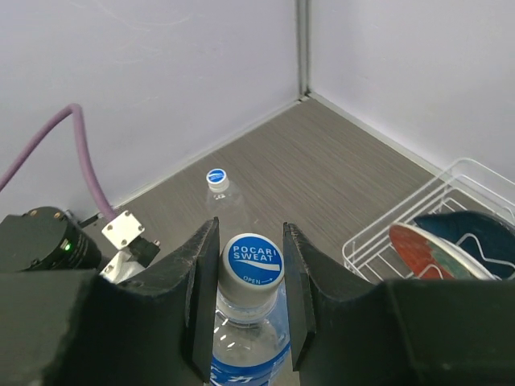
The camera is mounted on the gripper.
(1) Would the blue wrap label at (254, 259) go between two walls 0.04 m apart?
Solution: yes
